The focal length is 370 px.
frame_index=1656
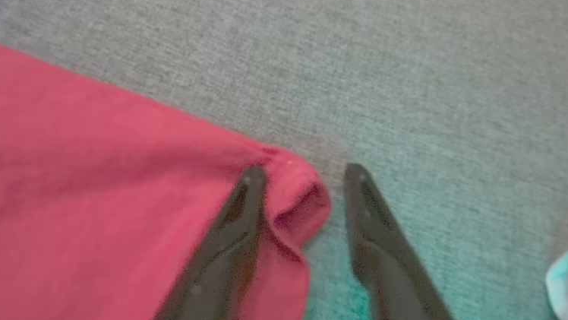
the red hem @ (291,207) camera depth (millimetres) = 97
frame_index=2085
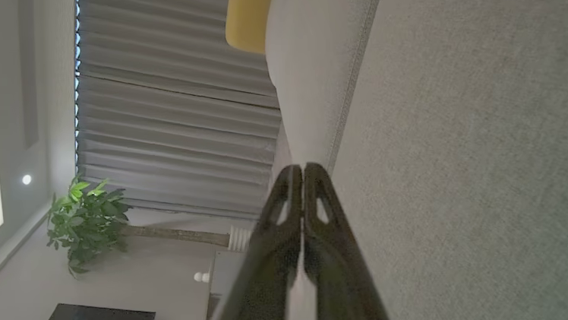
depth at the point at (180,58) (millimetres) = 3542
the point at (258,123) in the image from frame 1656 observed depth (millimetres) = 103
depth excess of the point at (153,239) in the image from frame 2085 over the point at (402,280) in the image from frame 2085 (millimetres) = 3446
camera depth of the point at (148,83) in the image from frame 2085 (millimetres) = 3617
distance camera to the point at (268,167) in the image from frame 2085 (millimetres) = 4022
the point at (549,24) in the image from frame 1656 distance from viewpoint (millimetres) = 133
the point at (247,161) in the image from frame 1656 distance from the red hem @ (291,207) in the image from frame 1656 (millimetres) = 17
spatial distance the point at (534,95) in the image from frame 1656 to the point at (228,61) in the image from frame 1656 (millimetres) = 101
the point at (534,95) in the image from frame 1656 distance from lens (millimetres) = 120
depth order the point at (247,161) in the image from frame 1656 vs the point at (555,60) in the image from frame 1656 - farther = point at (555,60) in the image from frame 1656
